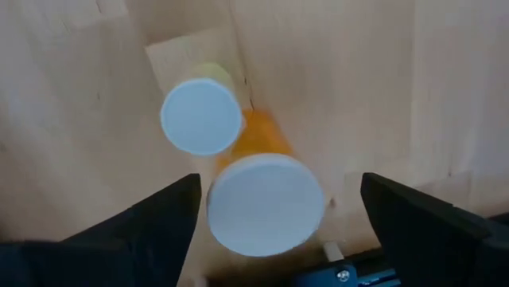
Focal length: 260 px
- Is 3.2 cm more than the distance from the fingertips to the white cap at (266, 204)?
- yes
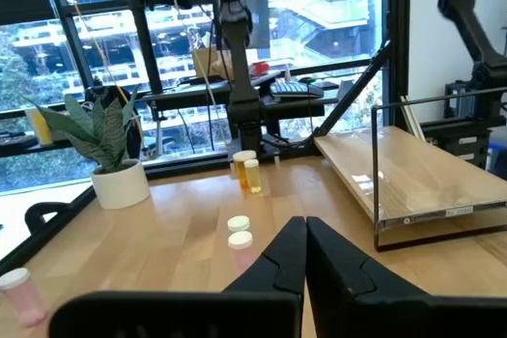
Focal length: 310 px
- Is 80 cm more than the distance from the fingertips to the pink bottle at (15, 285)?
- yes
